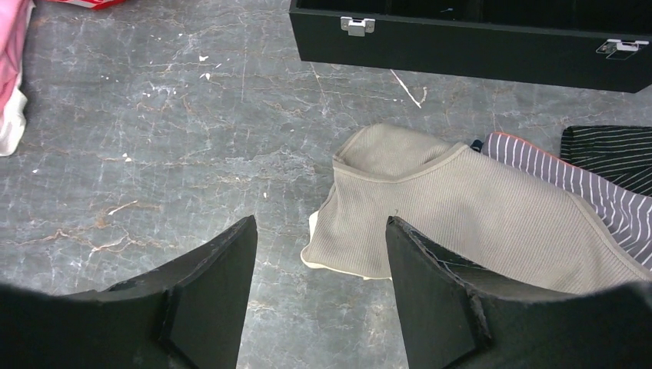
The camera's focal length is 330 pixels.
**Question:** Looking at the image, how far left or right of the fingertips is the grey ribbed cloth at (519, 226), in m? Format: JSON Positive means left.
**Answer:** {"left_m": -0.145}

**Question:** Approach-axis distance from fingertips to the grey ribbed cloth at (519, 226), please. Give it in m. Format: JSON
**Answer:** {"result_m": 0.049}

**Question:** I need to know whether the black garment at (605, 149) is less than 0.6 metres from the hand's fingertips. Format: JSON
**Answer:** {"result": true}

